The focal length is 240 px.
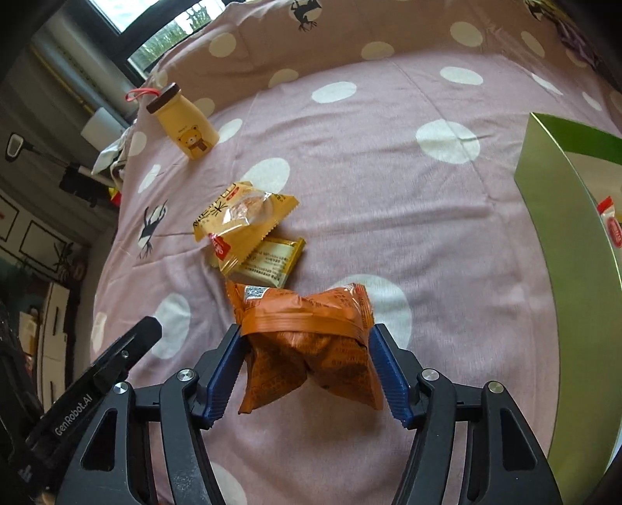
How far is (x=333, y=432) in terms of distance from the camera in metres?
0.123

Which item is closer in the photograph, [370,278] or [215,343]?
[370,278]

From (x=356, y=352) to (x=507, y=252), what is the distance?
132mm

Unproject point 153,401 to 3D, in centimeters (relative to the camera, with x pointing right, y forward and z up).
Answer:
(-5.4, 6.1, -4.8)

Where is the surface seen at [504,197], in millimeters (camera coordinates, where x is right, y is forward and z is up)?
(160, 142, 55)

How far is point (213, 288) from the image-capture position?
210mm

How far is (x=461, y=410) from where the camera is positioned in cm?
6.0

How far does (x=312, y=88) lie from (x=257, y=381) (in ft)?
1.329

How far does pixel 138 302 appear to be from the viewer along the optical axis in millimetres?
251

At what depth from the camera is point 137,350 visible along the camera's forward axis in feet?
0.380

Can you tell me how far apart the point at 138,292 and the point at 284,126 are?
0.969 ft

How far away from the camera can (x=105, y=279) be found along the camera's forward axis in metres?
0.311

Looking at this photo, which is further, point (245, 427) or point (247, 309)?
point (245, 427)

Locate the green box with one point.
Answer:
(564, 233)

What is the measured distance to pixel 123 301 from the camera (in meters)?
0.265

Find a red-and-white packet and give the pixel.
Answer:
[612,225]

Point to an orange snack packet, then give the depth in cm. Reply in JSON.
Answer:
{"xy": [307, 342], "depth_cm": 9.9}

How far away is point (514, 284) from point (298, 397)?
0.544 feet

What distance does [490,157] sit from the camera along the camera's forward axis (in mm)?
160

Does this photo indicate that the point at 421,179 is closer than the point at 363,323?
No
